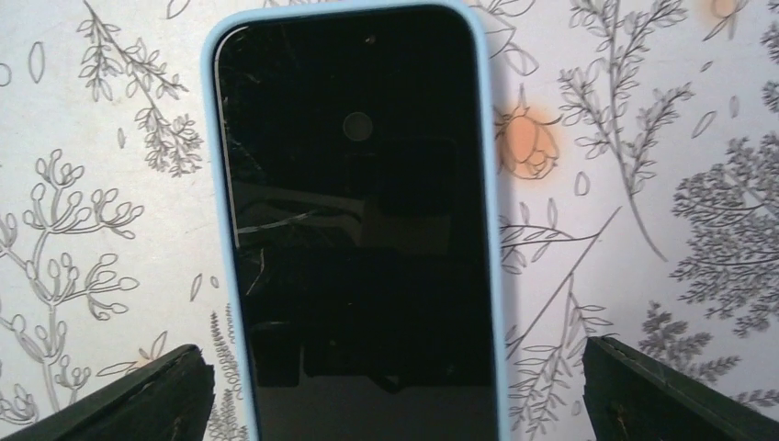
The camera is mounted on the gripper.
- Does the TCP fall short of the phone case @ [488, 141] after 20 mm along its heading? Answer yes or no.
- yes
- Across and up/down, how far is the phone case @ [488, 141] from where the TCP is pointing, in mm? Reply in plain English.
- For the TCP to aim directly at the phone case @ [488, 141], the required in-plane correction is 23 mm to the right and 46 mm up.
